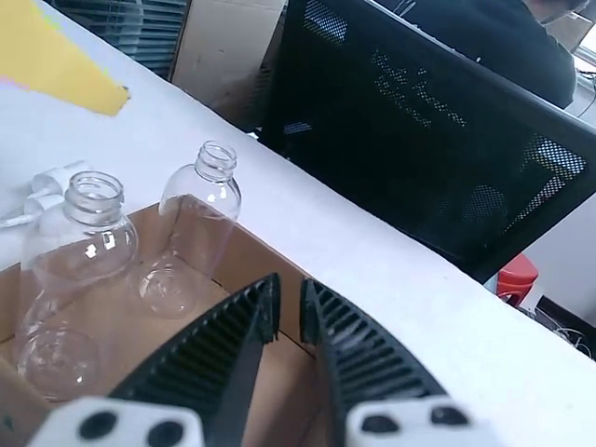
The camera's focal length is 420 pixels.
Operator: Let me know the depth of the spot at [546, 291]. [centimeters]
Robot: 180.3 cm.
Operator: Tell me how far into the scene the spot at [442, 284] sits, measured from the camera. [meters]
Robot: 0.441 m.
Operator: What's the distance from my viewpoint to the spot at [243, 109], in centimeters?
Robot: 132.5 cm.
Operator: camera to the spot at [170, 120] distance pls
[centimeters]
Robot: 49.7 cm.
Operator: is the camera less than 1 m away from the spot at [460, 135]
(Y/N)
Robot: Y.
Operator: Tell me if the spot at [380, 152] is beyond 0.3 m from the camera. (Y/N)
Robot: Y.
